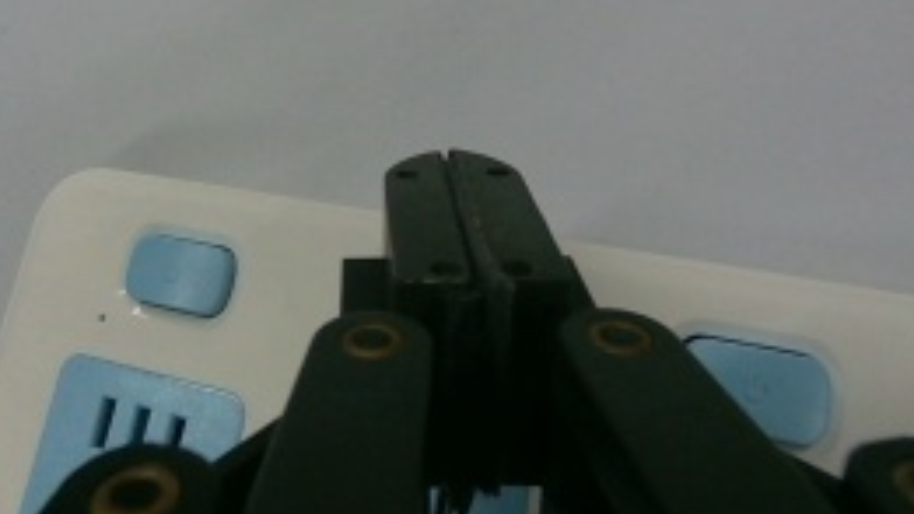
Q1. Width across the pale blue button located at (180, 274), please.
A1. Around 1.2 cm.

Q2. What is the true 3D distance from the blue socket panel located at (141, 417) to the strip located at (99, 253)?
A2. Around 2.9 cm.

